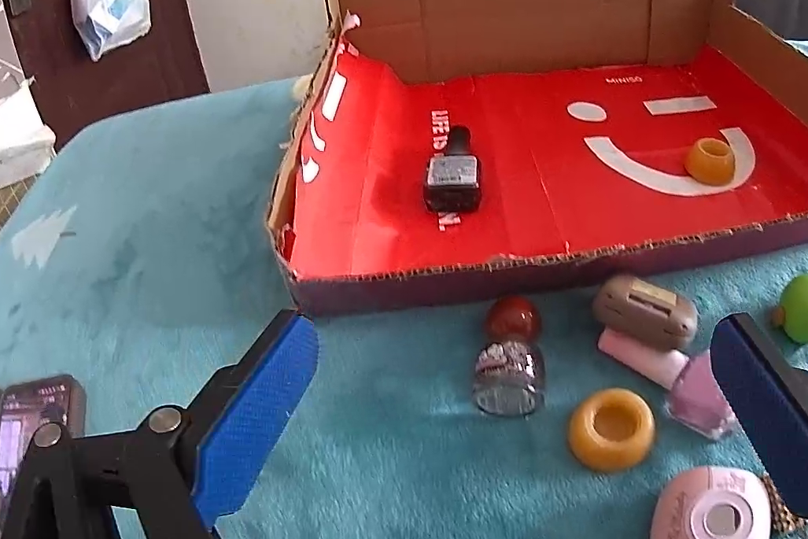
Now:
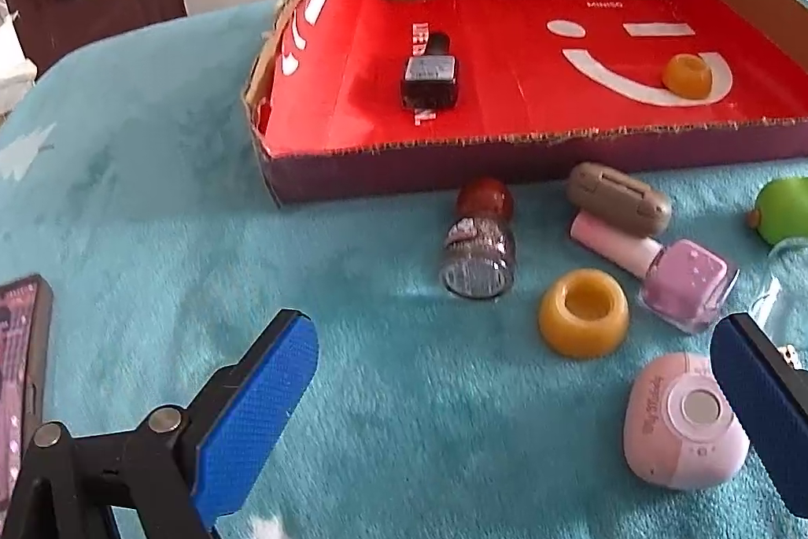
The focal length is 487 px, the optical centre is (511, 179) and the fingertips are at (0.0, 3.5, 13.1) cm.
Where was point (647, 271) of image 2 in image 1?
[673, 383]
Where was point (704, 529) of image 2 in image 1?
out of view
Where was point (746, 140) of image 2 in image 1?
[770, 235]
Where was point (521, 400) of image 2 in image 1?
[552, 514]
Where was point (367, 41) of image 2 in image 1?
[386, 134]
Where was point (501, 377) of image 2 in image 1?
[533, 493]
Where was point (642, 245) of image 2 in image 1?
[668, 357]
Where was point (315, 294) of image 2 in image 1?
[349, 413]
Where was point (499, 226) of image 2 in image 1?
[528, 347]
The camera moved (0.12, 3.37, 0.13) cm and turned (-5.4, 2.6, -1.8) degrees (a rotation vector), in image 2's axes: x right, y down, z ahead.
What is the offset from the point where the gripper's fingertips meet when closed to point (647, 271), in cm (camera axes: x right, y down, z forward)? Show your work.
Same point in image 1: (673, 383)
Lens distortion: too large to triangulate
Depth ≈ 19.9 cm
Right of the camera ≈ 5.8 cm
Down from the camera ≈ 3.9 cm
Offset = (right, down, depth) − fingertips = (5.8, 3.9, 19.9) − (0.0, 3.5, 13.1) = (5.8, 0.4, 6.8) cm
Is that point where the fingertips would close? no
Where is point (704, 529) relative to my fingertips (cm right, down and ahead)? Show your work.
Same point in image 1: out of view, so can't triangulate
Depth ≈ 12.7 cm
Right of the camera ≈ 6.7 cm
Down from the camera ≈ 12.2 cm
Offset = (right, down, depth) − fingertips = (6.7, 12.2, 12.7) − (0.0, 3.5, 13.1) = (6.7, 8.7, -0.4) cm
Is that point where the fingertips would close? no
